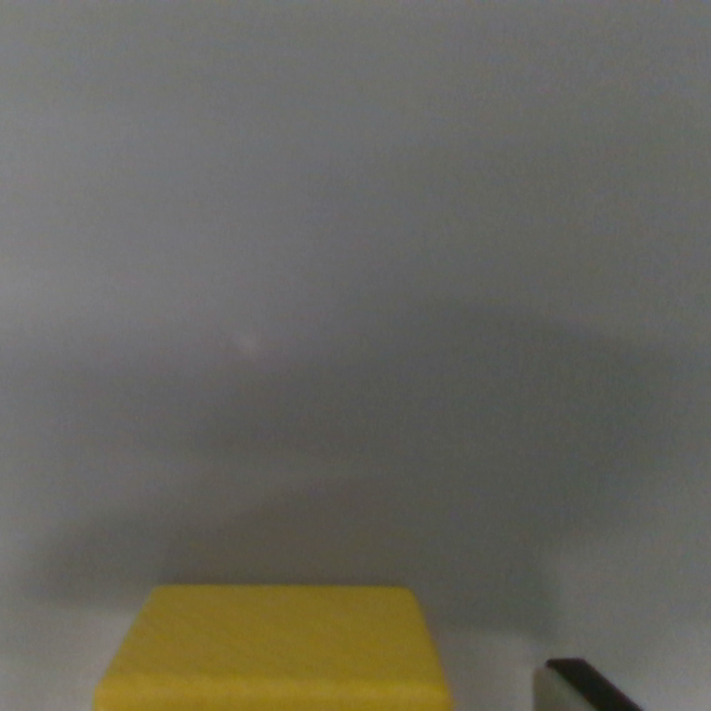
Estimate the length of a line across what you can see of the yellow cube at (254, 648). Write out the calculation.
True size ≈ 4.8 cm
Opposite edges: (120, 648), (436, 648)
Size in the image = 436 - 120 = 316 px
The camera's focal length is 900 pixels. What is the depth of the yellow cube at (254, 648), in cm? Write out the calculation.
Depth = focal length · true size / size in the image = 900 · 4.8 / 316 = 13.7 cm
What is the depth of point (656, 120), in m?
0.156
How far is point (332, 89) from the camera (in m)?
0.158
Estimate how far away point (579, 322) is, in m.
0.158
